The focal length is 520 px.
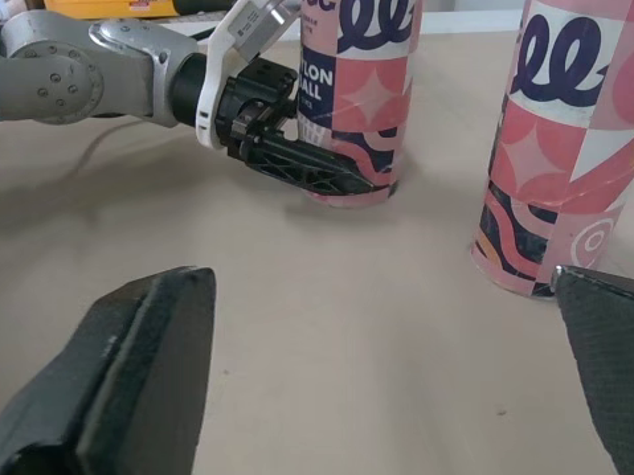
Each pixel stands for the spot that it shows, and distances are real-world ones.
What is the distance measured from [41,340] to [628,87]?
274mm

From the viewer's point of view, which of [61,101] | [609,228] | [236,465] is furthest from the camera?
[61,101]

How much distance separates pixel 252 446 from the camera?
0.20m

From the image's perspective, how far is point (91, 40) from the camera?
0.33 metres

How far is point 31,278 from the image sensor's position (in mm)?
272

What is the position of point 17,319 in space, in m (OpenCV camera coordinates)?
(-0.142, 0.039, 0.249)

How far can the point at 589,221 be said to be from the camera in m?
0.24

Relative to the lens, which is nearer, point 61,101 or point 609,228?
point 609,228

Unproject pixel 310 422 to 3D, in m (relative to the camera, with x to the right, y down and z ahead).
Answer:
(-0.003, 0.073, 0.205)

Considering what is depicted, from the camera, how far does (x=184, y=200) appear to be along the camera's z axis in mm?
334

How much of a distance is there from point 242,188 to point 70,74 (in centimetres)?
12.4

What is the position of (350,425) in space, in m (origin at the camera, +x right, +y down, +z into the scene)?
(0.013, 0.074, 0.204)

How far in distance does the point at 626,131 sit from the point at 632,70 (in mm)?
27

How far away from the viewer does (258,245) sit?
0.979 ft

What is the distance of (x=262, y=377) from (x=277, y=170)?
0.480 ft

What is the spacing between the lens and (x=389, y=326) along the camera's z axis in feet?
0.81

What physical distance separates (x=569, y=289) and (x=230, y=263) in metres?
0.21

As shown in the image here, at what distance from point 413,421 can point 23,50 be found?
0.29m

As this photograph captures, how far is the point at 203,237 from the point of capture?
0.994 feet

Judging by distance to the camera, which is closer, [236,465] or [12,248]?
[236,465]

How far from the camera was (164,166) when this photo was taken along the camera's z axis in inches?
14.46

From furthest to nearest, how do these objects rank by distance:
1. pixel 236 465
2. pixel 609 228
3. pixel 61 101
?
pixel 61 101 > pixel 609 228 > pixel 236 465

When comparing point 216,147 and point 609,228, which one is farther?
point 216,147
